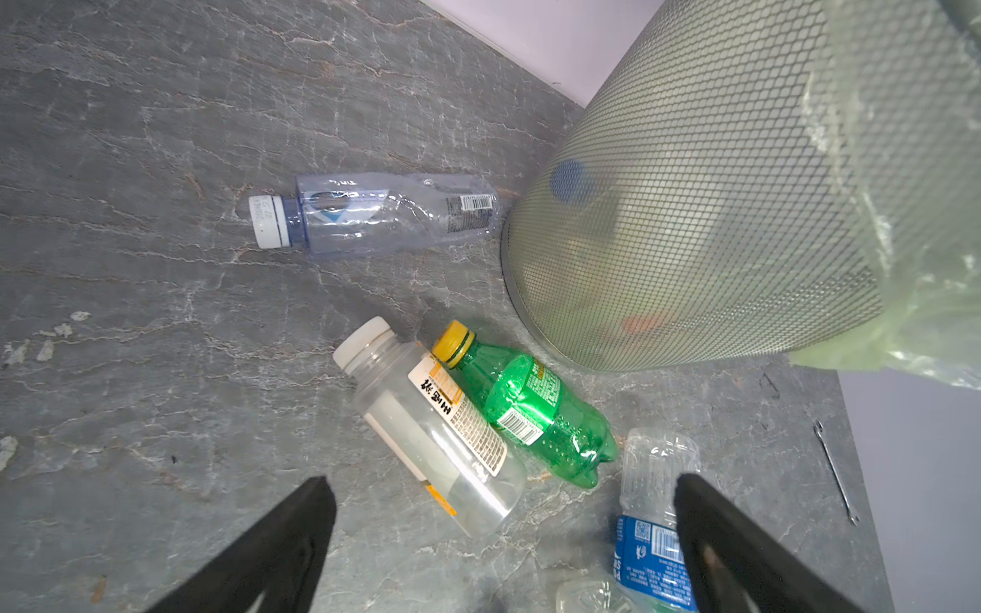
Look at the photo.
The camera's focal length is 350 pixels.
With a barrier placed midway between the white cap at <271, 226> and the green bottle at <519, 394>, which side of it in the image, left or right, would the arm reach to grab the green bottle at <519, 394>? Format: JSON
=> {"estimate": "right"}
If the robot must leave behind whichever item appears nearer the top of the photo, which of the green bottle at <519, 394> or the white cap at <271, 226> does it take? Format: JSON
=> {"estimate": "the green bottle"}
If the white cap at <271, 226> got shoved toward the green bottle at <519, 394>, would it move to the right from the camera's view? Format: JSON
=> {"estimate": "yes"}
